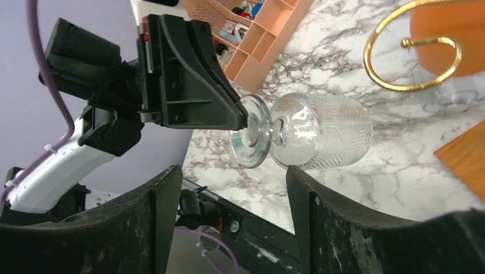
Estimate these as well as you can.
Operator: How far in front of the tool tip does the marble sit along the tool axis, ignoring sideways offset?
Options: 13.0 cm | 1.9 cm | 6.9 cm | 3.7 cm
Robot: 13.0 cm
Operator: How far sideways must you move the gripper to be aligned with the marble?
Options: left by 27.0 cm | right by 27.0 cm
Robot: right by 27.0 cm
